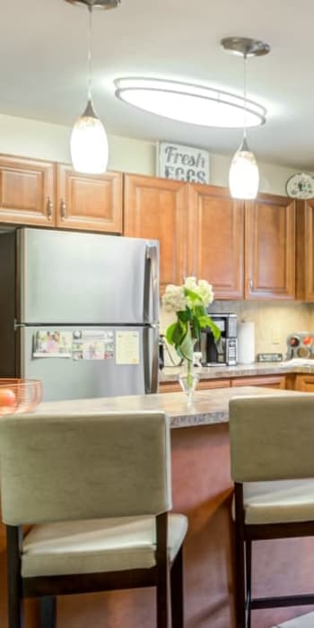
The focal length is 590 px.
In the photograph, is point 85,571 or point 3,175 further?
point 3,175

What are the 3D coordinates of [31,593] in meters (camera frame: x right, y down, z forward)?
(-0.29, 0.66, 1.38)

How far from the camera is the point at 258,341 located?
15.3 ft

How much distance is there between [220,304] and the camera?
14.6ft

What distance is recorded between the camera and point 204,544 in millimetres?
1980

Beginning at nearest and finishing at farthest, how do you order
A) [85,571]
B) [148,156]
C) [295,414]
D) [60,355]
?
[85,571] < [295,414] < [60,355] < [148,156]

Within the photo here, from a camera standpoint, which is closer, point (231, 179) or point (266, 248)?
point (231, 179)

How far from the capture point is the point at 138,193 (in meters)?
3.61

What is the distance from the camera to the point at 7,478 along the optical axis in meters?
1.36

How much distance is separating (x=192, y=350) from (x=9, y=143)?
6.66 feet

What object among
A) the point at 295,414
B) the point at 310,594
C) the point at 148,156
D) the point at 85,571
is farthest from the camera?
the point at 148,156

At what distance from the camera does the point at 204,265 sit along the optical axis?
3.93 metres

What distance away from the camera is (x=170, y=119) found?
3490 millimetres

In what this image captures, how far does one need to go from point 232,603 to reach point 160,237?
88.3 inches

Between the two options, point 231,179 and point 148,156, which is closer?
point 231,179

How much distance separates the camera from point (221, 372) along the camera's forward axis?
368 centimetres

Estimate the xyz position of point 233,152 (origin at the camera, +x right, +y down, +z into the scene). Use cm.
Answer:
(56, -118, 428)

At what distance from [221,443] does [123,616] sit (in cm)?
62

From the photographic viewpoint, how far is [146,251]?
3234mm

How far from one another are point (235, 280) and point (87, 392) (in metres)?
1.57

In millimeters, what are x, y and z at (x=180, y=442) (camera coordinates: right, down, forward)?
(78, 423, 1932)

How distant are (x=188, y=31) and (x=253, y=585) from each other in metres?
2.15

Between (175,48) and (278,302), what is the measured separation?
2.60m
